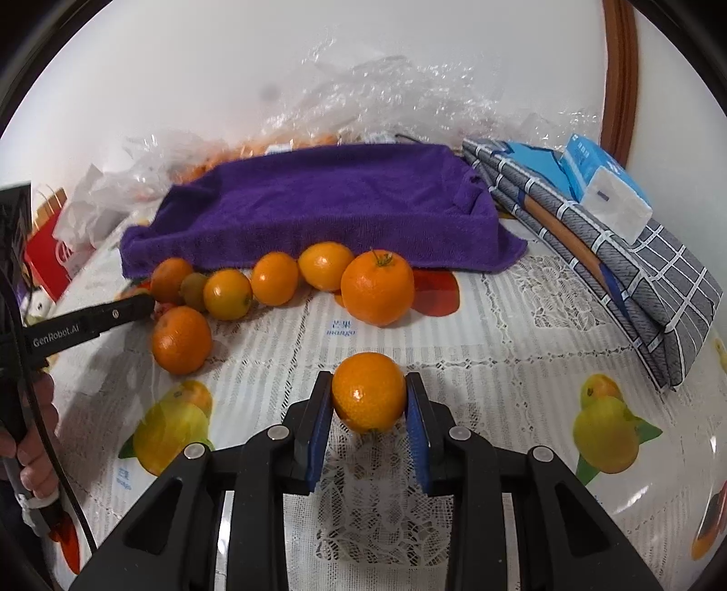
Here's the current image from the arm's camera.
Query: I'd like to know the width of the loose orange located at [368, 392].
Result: About 0.029 m across.
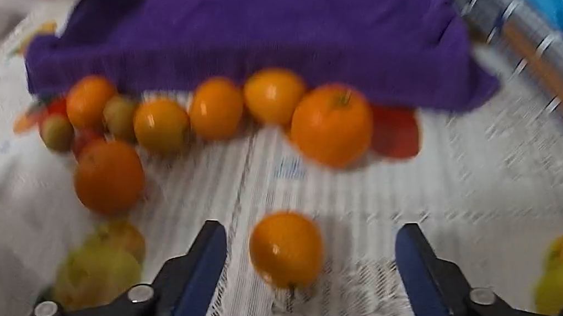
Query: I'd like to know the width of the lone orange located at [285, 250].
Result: About 0.031 m across.
